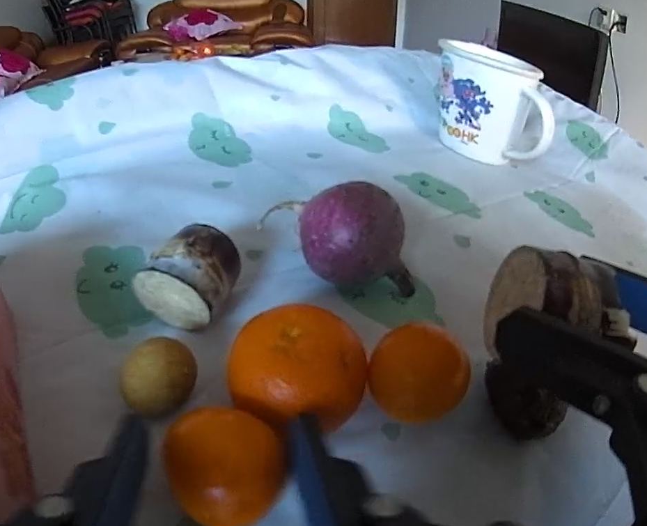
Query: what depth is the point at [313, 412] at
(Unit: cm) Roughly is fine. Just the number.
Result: 12
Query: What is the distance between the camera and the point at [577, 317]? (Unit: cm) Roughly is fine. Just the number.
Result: 11
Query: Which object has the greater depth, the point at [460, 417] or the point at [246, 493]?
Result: point at [460, 417]
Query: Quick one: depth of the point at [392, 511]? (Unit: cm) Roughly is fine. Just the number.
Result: 7
